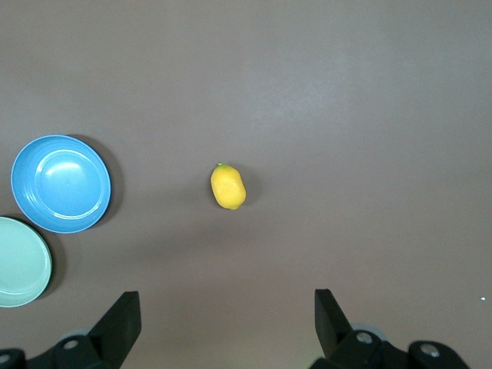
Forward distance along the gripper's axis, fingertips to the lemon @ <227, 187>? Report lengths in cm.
38.3 cm.
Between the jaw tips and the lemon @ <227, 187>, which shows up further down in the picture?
The jaw tips.
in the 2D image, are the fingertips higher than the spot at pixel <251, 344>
Yes.
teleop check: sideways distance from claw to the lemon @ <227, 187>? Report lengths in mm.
22 mm left.
